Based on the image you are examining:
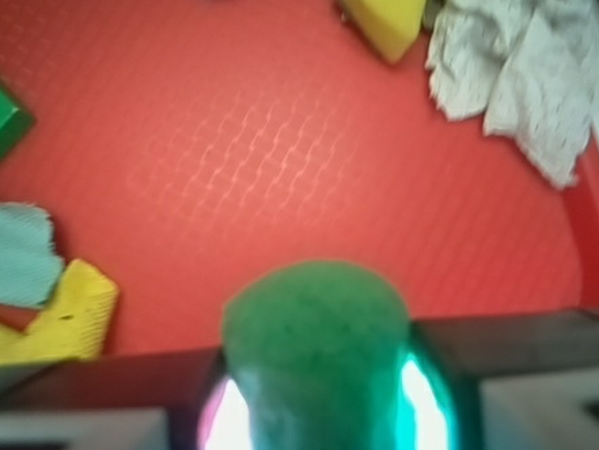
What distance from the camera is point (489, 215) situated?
212 millimetres

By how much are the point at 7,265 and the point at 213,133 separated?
4.26 inches

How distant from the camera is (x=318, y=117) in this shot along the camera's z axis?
21.2 centimetres

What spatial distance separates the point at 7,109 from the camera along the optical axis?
198 millimetres

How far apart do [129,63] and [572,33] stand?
20.3 centimetres

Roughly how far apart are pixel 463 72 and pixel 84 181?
18.4 centimetres

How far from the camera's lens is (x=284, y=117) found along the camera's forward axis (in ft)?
0.695

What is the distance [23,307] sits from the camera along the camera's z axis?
204mm

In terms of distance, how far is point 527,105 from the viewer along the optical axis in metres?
0.188

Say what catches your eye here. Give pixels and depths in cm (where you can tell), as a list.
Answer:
- crumpled white rag [518,34]: 18.5 cm
- yellow towel [14,337]: 19.7 cm
- ball [317,367]

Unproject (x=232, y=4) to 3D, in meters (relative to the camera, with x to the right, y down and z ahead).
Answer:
(-0.032, -0.106, 0.213)

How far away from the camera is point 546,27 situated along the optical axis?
0.184m

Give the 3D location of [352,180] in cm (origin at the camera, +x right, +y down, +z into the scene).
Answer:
(2.5, -2.1, 21.1)

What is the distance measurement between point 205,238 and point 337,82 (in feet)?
0.316

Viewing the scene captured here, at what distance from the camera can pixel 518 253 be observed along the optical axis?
8.33 inches
